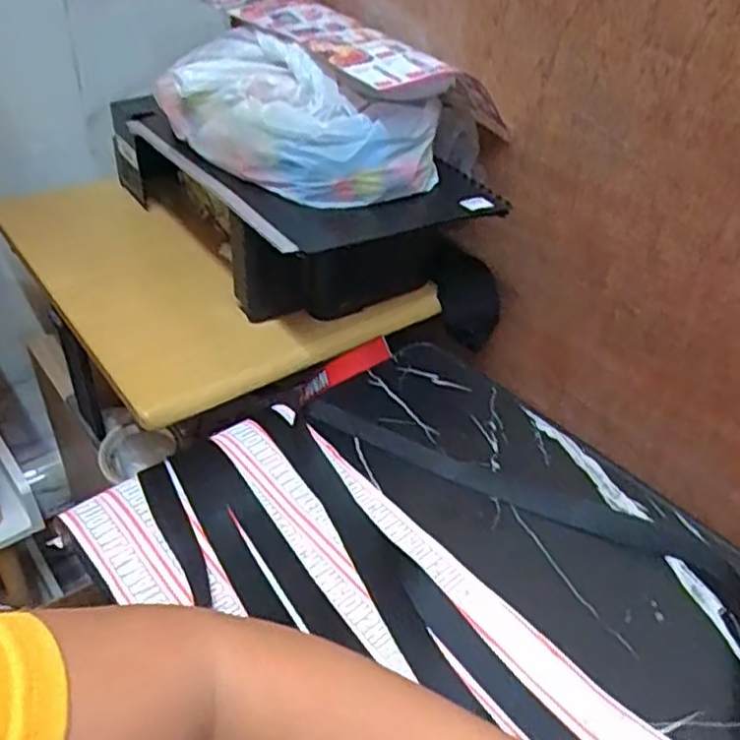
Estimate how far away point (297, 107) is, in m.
0.658
